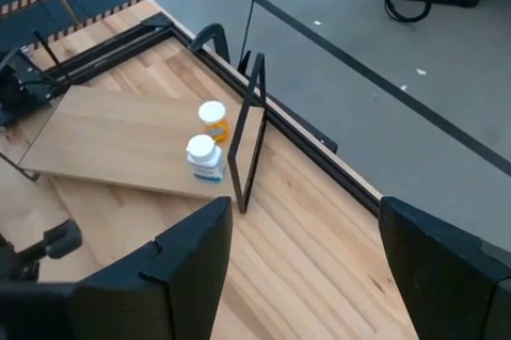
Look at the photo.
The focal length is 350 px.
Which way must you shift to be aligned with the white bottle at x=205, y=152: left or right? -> The white bottle at x=205, y=152? left.
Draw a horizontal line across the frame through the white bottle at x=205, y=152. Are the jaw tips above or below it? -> The jaw tips appear below the white bottle at x=205, y=152 in the frame.
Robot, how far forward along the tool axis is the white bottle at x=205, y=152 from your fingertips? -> That'd be 380 millimetres.
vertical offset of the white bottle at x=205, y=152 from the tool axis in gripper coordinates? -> Move 129 millimetres down.
